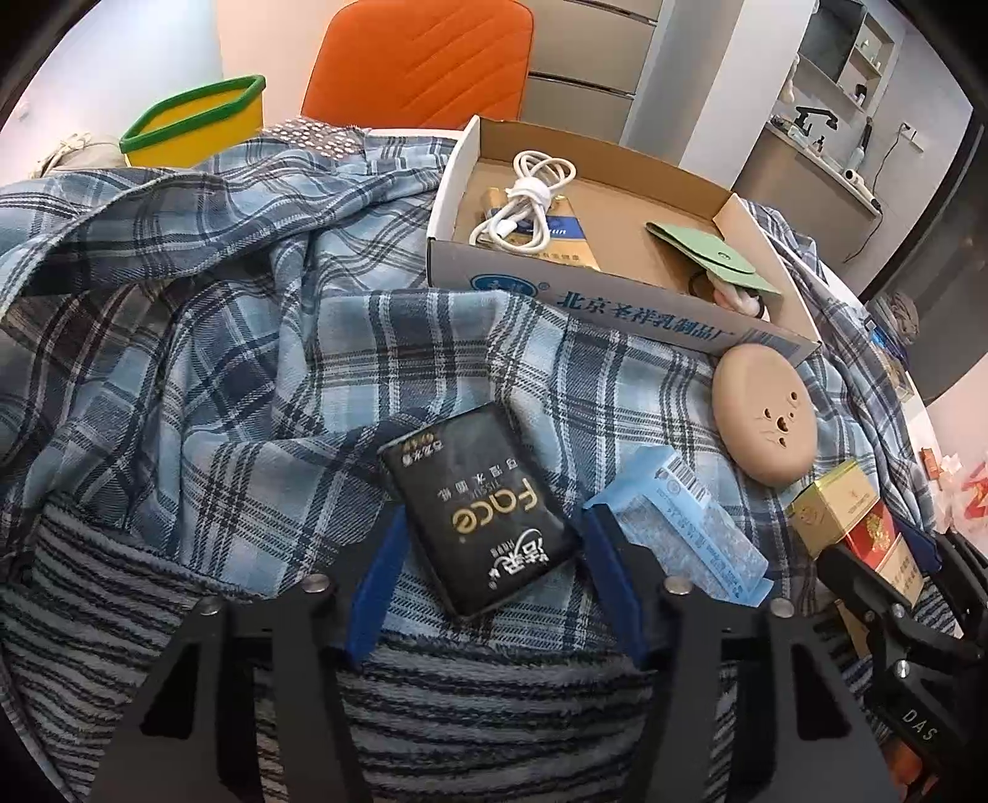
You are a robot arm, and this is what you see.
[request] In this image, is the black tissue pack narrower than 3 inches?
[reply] Yes.
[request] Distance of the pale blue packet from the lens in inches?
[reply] 4.8
